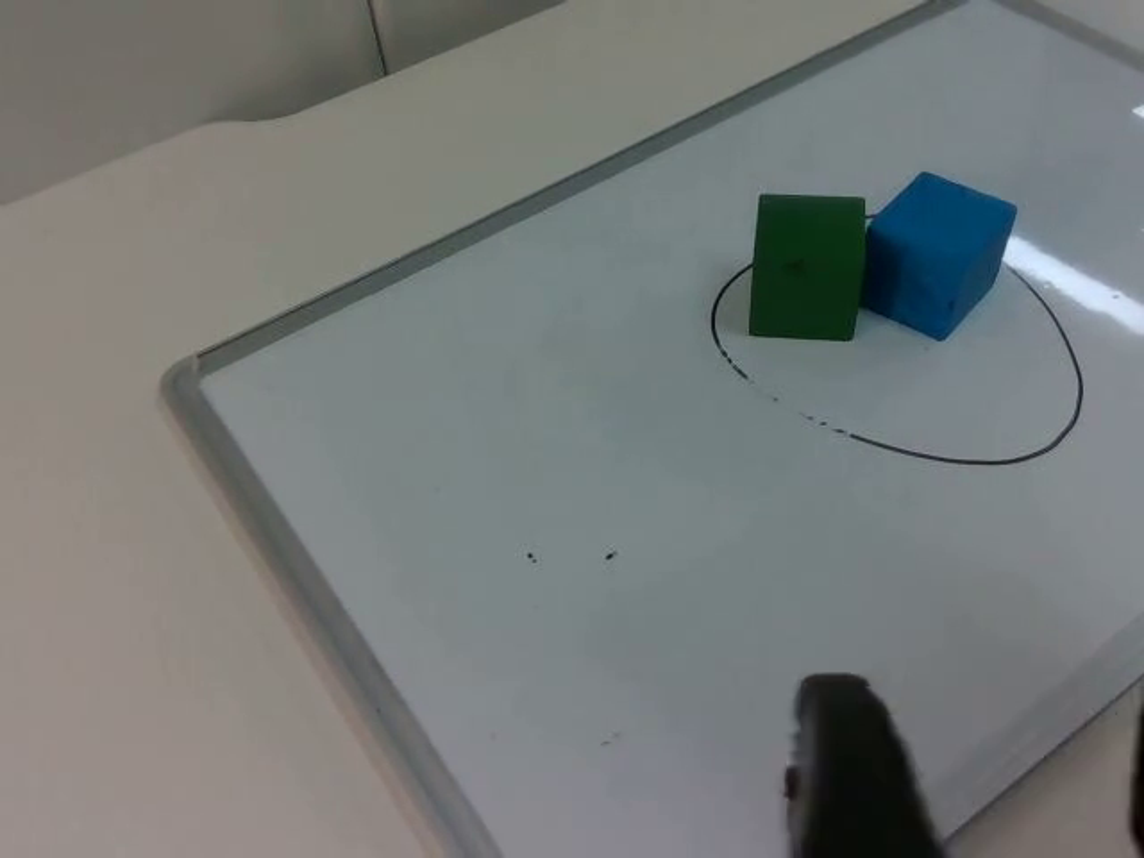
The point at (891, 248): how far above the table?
0.044 m
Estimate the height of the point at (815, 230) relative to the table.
0.054 m
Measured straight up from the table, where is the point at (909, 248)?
0.048 m
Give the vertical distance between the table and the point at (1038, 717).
0.000 m
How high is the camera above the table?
0.380 m
